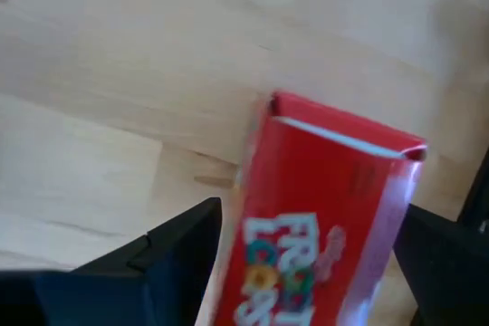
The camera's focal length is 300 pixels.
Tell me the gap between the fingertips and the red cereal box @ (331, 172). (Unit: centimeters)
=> 4.9 centimeters in a straight line.
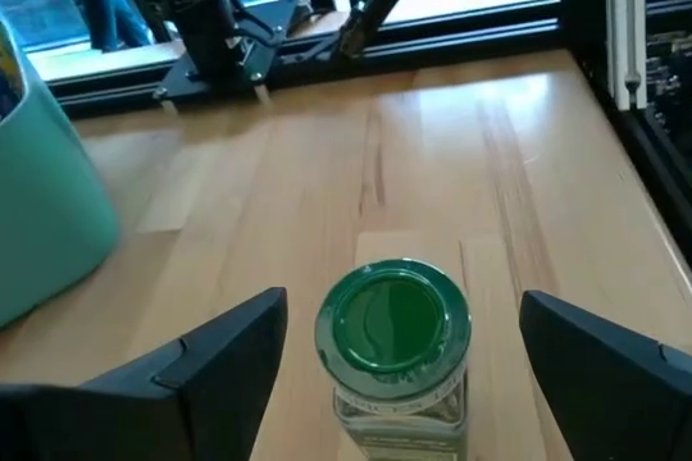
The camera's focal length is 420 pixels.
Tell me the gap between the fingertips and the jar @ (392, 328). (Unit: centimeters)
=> 0.9 centimeters in a straight line.
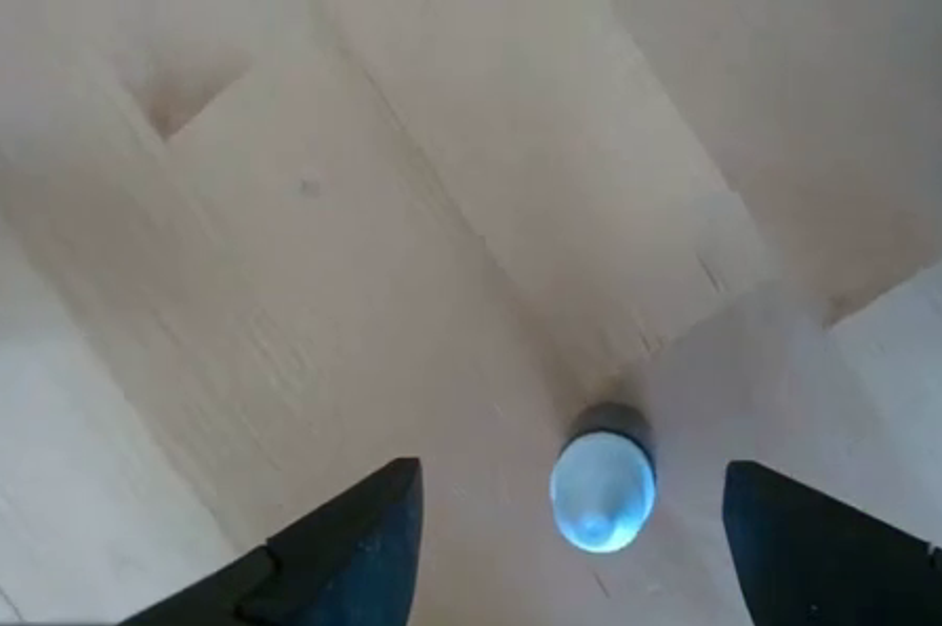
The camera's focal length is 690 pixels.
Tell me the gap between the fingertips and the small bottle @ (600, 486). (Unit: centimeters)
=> 0.5 centimeters in a straight line.
